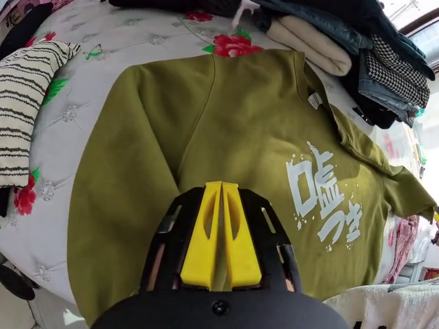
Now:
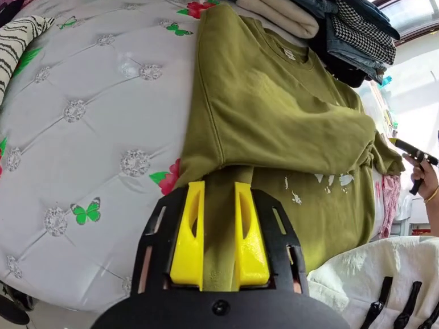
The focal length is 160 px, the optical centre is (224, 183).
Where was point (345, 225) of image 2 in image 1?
[341, 280]
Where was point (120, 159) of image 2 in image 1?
hidden
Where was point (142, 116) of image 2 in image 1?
hidden
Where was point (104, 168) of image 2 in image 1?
hidden
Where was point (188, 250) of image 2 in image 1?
moved
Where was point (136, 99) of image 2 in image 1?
hidden
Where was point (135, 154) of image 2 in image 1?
hidden
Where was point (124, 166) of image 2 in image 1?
hidden
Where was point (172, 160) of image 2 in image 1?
hidden
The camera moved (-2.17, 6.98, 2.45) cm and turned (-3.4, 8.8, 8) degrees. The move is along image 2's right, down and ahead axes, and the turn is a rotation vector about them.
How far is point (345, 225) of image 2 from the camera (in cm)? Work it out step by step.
In image 1: (341, 280)
Lens distortion: too large to triangulate
Estimated depth ≈ 27.5 cm
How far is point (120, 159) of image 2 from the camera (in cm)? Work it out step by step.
In image 1: hidden, so can't triangulate
Estimated depth ≈ 14.5 cm
